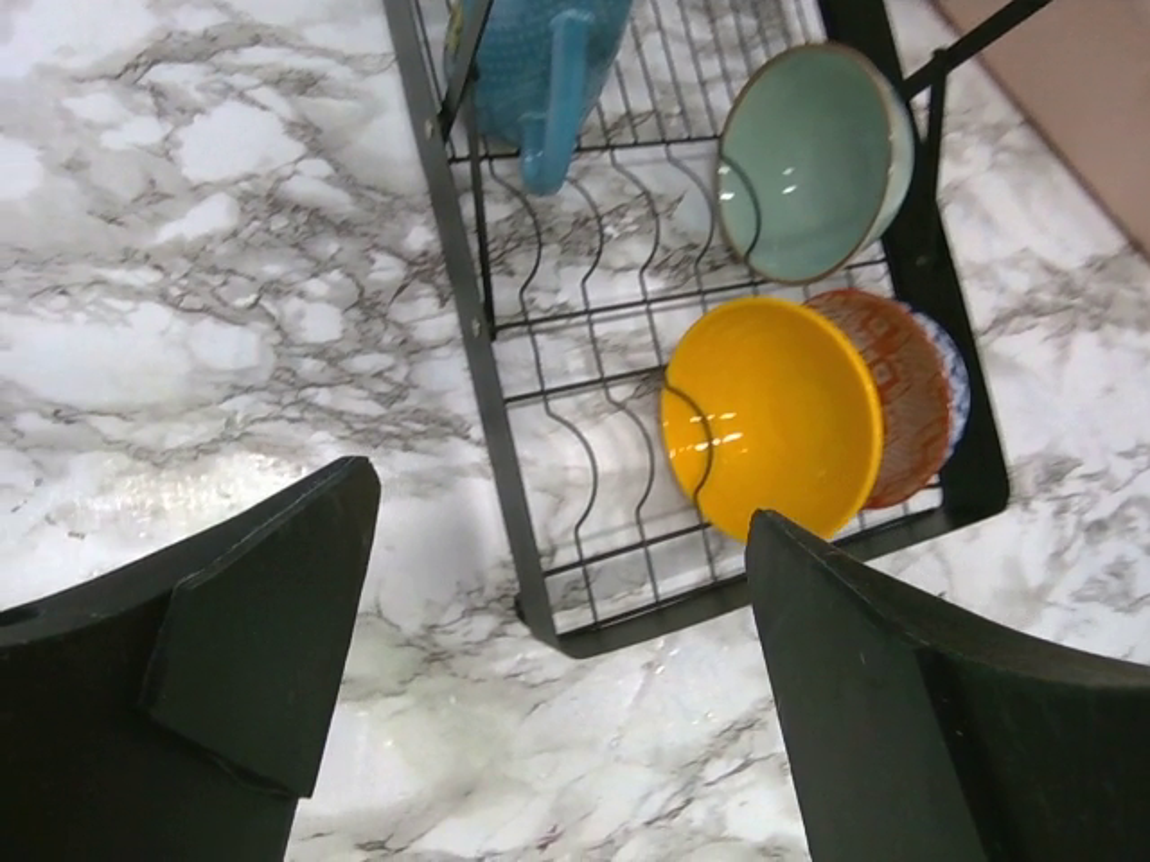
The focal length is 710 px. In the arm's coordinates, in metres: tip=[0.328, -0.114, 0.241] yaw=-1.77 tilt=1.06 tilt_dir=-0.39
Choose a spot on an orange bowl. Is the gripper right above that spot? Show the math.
Orange bowl: at (904, 363)
Going straight down, the gripper lands at: (424, 541)
Offset right in the image ≈ 0.205 m
Offset up in the image ≈ 0.081 m
Image right, in the arm's axes = (cos(yaw), sin(yaw)) = (cos(-1.77), sin(-1.77)) = (-0.198, -0.980)
Image up, in the arm's axes = (-sin(yaw), cos(yaw)) = (0.980, -0.198)
Move = offset right × image right + offset up × image up = 0.205 × (-0.198, -0.980) + 0.081 × (0.980, -0.198) = (0.039, -0.217) m
New position = tip + move = (0.328, -0.114) + (0.039, -0.217) = (0.367, -0.331) m
Distance to move = √(0.039² + (-0.217)²) = 0.220 m
Lined up (within 0.02 m)? 0.220 ≥ 0.02, so no
